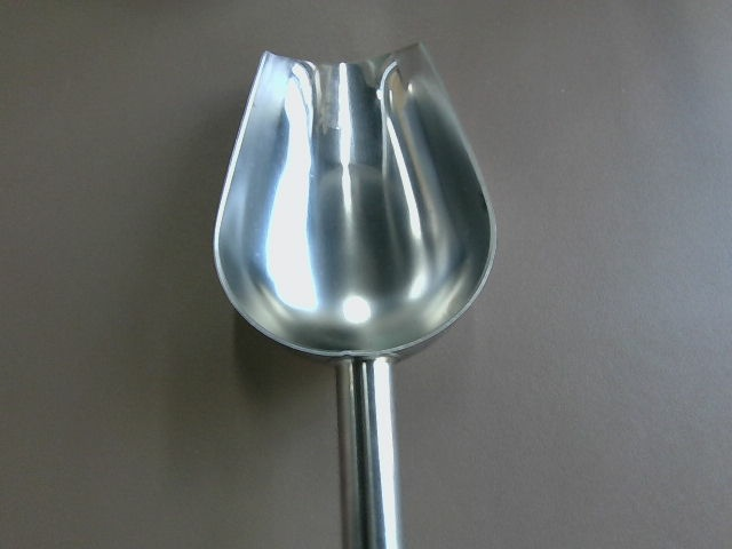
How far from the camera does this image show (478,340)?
0.213m

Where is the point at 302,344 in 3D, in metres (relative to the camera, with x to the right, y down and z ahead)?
(-0.022, 0.024, 0.178)

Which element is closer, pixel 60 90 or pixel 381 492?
pixel 381 492

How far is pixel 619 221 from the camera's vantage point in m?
0.225

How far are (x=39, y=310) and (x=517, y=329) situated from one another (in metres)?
0.196

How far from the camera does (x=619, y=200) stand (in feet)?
0.746

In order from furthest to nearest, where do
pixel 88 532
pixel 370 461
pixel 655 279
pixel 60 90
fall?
pixel 60 90
pixel 655 279
pixel 88 532
pixel 370 461

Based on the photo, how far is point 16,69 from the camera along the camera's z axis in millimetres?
246

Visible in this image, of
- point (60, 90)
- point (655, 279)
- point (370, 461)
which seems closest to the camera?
point (370, 461)

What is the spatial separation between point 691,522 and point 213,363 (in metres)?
0.191

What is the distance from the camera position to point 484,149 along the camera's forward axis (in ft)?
0.768

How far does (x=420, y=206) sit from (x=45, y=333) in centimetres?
16.0

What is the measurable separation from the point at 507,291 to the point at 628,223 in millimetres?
61

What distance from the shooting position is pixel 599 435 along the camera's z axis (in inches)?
8.00

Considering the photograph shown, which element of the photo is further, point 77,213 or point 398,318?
point 77,213

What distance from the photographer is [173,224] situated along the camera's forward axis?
0.226 m

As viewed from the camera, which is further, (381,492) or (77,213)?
(77,213)

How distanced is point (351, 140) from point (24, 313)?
0.152 metres

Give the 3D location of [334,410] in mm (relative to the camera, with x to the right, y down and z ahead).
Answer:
(-13, 54, 207)

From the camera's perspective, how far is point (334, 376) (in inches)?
8.28

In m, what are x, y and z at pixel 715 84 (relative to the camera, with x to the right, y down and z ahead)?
(0.160, -0.087, 0.242)

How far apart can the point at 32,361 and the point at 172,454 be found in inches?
2.72

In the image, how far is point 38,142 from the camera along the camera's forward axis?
236 millimetres
